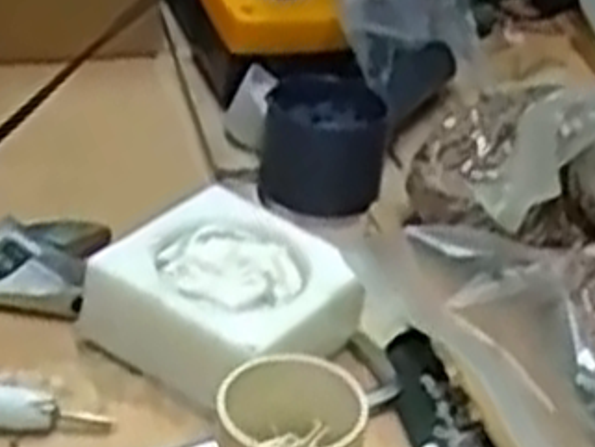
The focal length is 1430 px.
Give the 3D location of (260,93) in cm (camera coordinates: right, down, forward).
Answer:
(-1.8, -6.2, 68.6)

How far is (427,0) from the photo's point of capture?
0.69m

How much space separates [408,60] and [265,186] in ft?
0.35

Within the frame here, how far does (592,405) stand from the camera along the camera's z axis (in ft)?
1.70

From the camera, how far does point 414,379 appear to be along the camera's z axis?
1.917 feet

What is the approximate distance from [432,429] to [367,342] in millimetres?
50

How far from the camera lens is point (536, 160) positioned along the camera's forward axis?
518 millimetres

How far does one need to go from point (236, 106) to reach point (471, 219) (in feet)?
0.49

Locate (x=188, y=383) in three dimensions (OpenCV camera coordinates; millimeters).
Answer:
(-42, 62, 555)

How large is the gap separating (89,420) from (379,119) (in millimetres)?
202

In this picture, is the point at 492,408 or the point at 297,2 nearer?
the point at 492,408

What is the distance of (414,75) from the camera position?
71.3 cm

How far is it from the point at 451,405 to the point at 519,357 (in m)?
0.04

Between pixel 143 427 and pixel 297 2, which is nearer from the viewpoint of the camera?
pixel 143 427

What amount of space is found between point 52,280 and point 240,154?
0.508 ft

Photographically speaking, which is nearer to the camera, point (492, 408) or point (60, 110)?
point (492, 408)

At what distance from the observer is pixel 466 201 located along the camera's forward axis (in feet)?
1.95

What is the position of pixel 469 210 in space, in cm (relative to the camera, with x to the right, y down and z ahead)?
(7.2, -0.5, 59.7)

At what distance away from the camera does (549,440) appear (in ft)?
1.76

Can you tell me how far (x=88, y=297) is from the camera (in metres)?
0.57

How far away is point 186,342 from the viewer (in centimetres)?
55.0
